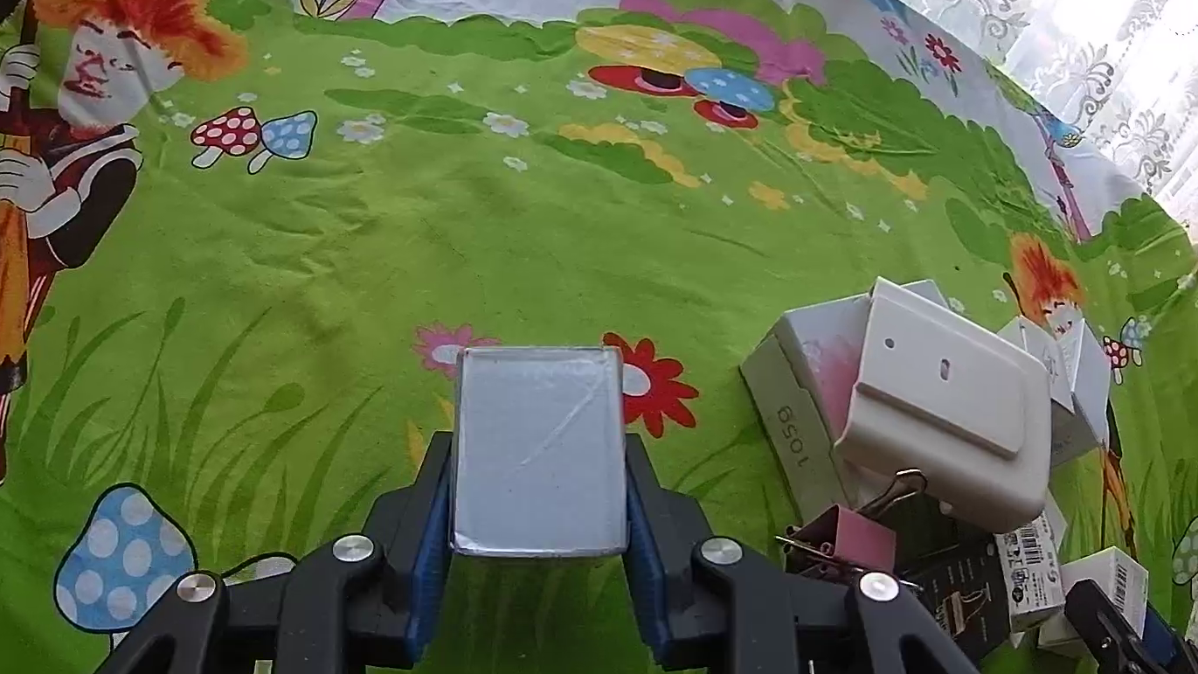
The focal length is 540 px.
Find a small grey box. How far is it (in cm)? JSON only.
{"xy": [540, 433], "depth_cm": 10.2}
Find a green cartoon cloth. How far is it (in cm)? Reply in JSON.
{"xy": [335, 121], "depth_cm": 21.5}
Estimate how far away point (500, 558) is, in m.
0.089
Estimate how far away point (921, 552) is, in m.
0.113
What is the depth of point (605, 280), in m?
0.189
